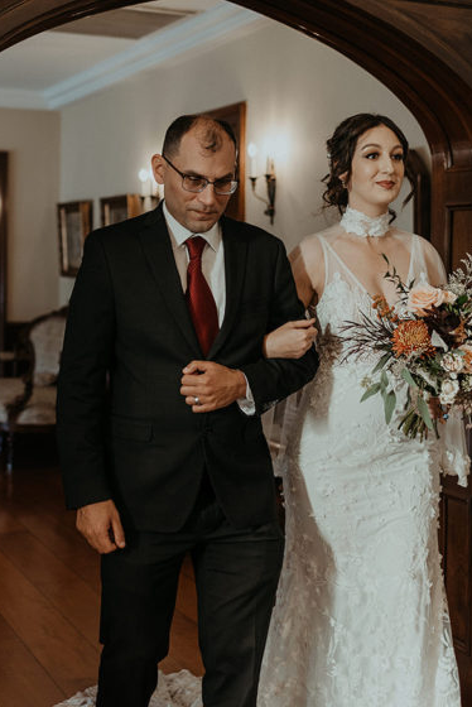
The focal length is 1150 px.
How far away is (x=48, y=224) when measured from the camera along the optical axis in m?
11.7

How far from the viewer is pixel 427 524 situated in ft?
10.9

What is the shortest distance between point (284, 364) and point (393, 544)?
0.65 metres

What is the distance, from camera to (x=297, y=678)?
358cm

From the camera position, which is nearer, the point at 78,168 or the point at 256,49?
the point at 256,49

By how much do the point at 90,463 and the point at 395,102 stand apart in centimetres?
326

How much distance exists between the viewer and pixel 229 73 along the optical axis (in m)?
7.62

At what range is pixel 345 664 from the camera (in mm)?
3366

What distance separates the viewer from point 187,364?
3.02 m

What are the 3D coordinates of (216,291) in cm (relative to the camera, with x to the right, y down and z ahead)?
(-5, -17, 313)

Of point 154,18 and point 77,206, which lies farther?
point 77,206

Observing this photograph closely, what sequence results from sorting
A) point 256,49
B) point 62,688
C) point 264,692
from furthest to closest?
point 256,49 → point 62,688 → point 264,692

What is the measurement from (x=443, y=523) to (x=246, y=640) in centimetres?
126

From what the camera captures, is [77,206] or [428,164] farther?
[77,206]

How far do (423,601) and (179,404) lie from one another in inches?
36.4

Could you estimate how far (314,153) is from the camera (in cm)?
645

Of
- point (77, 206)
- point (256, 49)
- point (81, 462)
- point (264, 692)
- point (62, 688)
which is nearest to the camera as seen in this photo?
point (81, 462)

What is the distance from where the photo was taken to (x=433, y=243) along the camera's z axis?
13.7 feet

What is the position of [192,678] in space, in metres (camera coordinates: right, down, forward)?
(-0.16, 1.25, 4.49)

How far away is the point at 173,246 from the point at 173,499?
0.68 m

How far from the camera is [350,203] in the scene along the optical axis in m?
3.44

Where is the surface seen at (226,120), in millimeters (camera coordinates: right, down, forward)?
(-64, -1551, 7579)

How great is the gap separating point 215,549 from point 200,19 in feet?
17.6
